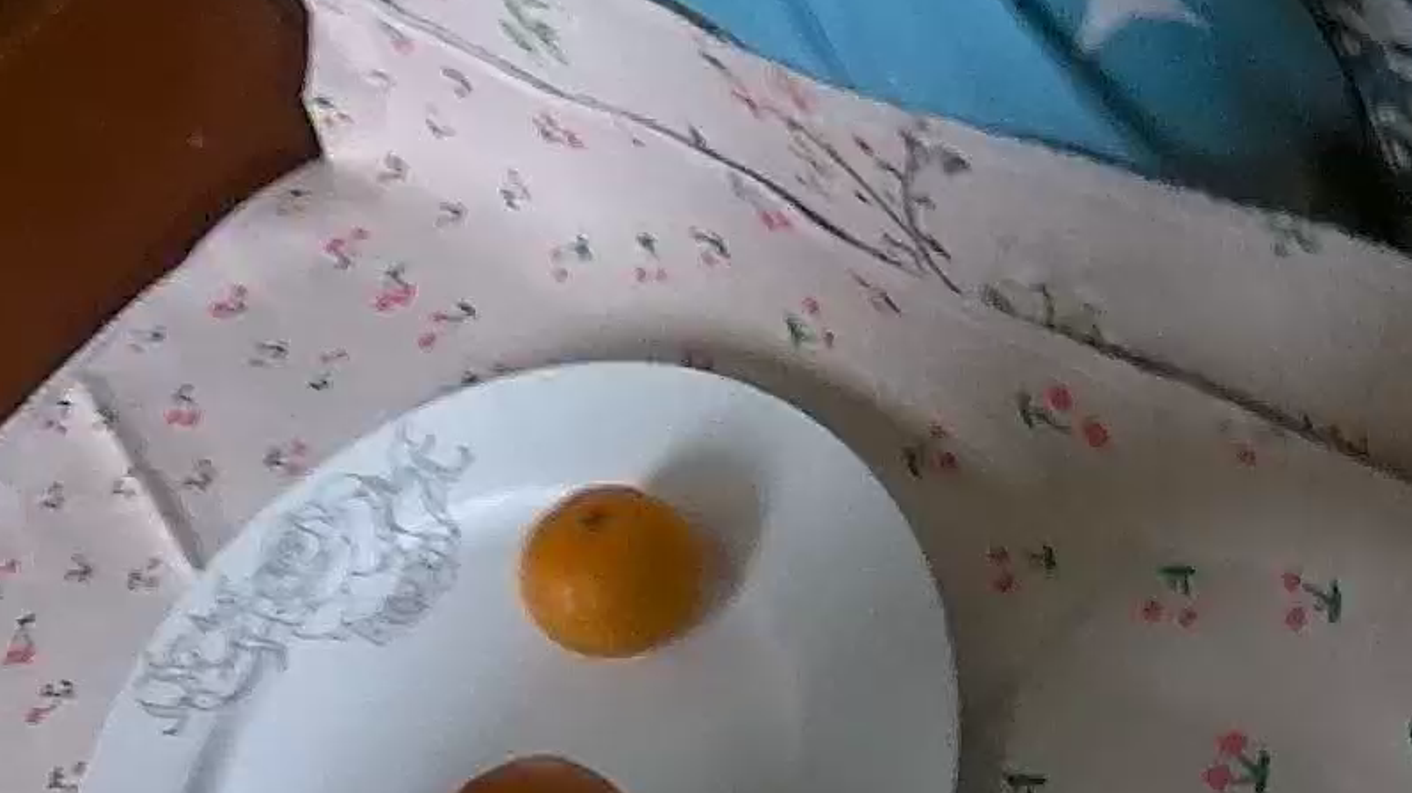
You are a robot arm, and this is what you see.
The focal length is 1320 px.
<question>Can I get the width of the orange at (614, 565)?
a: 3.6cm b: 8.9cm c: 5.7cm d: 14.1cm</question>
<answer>a</answer>
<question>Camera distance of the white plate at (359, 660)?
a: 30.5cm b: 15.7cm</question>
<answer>a</answer>
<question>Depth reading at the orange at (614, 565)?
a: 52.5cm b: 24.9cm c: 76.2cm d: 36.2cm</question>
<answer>b</answer>
